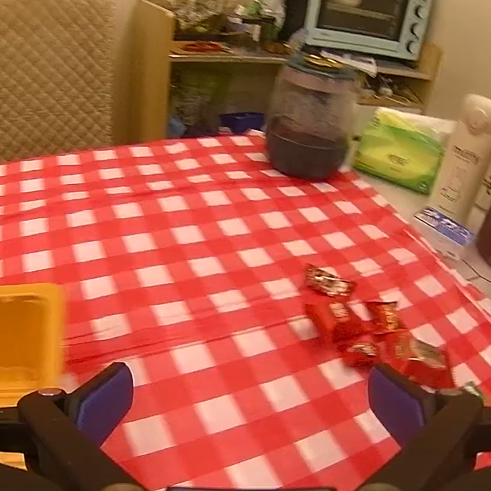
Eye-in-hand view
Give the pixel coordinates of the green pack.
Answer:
(401, 150)
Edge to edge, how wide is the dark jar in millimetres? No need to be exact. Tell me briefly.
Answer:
Just about 118 mm.
